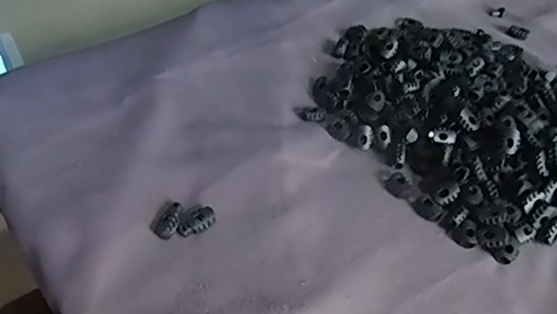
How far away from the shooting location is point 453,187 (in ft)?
1.384

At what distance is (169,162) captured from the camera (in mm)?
422

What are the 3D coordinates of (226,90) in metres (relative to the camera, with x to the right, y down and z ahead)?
(-0.047, -0.061, 0.478)

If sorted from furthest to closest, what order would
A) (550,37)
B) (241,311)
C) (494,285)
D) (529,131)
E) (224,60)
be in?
(550,37) > (224,60) > (529,131) > (494,285) > (241,311)

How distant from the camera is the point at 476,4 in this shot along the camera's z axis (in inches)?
25.25

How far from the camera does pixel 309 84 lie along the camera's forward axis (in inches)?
20.32

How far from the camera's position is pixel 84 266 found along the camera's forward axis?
35.9 cm

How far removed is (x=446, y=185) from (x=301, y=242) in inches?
5.19

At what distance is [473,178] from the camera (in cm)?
42.0

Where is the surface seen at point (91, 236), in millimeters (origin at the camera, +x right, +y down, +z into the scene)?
(-134, 57, 374)

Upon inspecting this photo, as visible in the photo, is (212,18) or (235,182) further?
(212,18)

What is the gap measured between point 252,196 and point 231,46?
18.9cm

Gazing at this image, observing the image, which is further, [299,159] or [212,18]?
[212,18]

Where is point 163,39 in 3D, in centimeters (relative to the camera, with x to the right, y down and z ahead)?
(-11.7, -11.9, 53.0)

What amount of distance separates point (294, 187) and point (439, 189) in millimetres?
118

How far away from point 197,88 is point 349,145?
0.146 m

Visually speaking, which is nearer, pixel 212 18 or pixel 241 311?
pixel 241 311

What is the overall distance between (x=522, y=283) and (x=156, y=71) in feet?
1.163

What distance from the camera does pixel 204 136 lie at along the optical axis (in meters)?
0.441

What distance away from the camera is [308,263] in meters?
0.374

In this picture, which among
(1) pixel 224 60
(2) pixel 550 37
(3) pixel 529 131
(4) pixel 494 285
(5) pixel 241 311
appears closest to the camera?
(5) pixel 241 311

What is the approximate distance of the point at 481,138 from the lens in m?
0.446

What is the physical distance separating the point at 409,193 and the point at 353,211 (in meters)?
0.053
